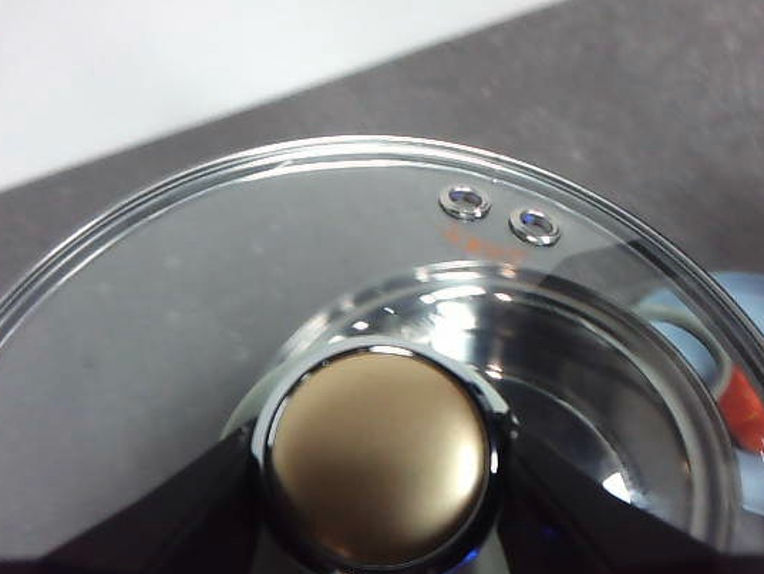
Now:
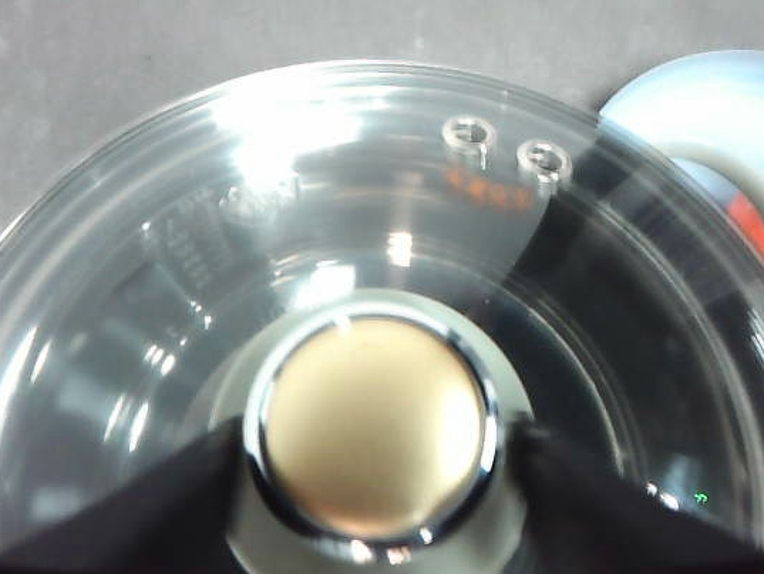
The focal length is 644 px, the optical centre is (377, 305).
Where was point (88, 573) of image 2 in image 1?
on the gripper
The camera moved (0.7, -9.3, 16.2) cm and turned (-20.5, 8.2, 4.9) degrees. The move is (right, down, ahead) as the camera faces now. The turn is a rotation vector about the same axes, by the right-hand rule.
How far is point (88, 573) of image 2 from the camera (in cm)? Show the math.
Match in image 1: it moves with the camera, so can't triangulate
Depth by eye ≈ 7.7 cm
